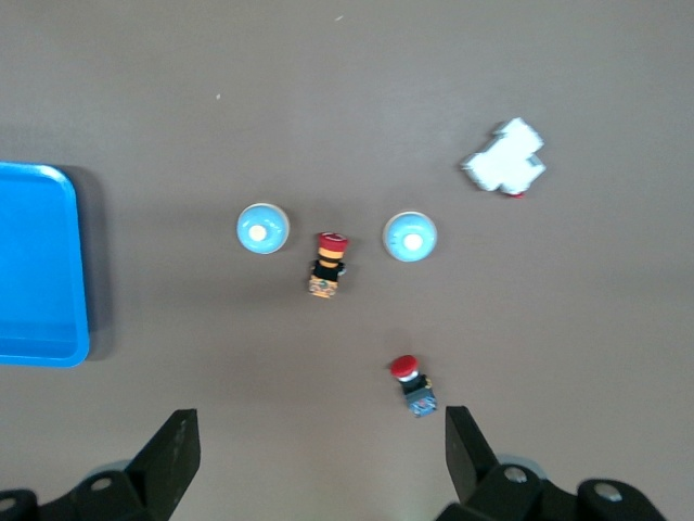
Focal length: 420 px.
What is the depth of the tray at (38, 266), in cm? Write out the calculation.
Real size ≈ 26.2 cm
Opposite edges: (45, 166), (45, 366)
Apparent size = 366 - 166 = 200 px
Distance = focal length × real size / apparent size = 420 × 26.2 / 200 = 55.0 cm
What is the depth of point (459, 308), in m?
0.557
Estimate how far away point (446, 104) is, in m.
0.498
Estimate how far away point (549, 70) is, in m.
0.486
